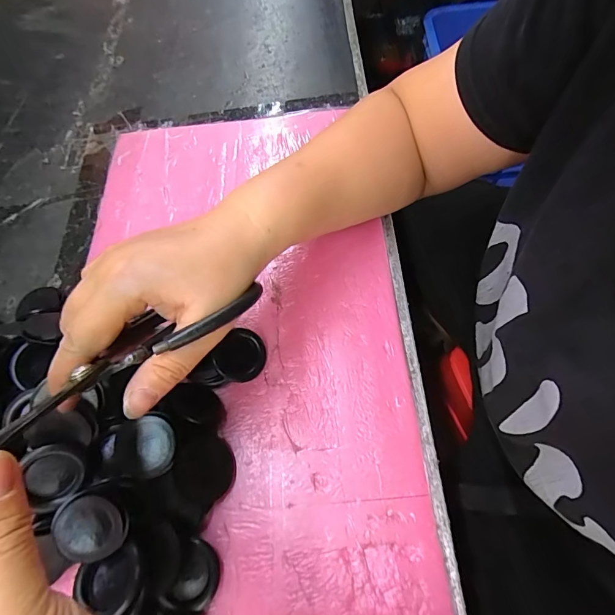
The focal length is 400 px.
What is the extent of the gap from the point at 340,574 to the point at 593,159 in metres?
0.285

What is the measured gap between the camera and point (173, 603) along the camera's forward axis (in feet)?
0.866

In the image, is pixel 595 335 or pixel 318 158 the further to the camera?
pixel 318 158

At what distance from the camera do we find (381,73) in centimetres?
100.4

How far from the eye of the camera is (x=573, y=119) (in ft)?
0.667

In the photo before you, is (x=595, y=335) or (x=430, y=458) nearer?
(x=595, y=335)

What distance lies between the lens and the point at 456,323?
0.534 meters

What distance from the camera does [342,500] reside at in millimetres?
281

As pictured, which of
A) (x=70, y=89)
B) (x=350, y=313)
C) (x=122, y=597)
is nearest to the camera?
(x=122, y=597)

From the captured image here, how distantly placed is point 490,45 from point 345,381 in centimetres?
25.3

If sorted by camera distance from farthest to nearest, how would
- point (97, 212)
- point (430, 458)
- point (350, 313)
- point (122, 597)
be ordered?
1. point (97, 212)
2. point (350, 313)
3. point (430, 458)
4. point (122, 597)

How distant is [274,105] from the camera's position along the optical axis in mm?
453

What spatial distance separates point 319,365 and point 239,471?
9.5 centimetres

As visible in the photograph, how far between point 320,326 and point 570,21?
0.250 m

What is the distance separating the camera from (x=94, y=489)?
0.259m

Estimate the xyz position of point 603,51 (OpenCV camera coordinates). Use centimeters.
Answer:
(14.3, -12.3, 17.6)

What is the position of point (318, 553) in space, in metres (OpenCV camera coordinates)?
(0.008, 0.158, 0.272)

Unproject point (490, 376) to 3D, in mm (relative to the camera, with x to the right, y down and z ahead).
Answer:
(134, 49, 290)

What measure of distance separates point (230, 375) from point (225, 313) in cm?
10.4

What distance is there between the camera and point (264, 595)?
10.51 inches

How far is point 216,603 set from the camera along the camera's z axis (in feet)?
0.881

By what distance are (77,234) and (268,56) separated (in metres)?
0.325

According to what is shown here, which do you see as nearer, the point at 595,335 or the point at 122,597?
the point at 595,335
